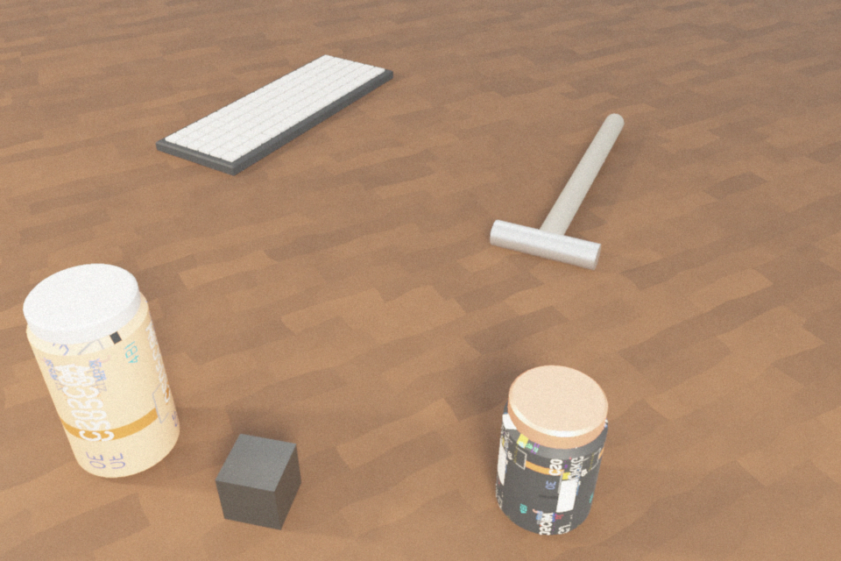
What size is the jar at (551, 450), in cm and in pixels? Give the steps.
Real size: about 11.5 cm
Edge pixels: (542, 534), (561, 367)
Apparent size = sqrt((561 - 542)^2 + (534 - 367)^2) = 168 px
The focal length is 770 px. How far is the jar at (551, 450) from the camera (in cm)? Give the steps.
Distance from the camera = focal length * real size / apparent size = 770 * 11.5 / 168 = 52.7 cm
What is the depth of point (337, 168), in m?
0.950
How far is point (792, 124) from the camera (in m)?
1.055
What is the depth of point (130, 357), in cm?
51.4
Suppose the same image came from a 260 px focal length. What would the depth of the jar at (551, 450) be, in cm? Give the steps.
Distance from the camera = focal length * real size / apparent size = 260 * 11.5 / 168 = 17.8 cm
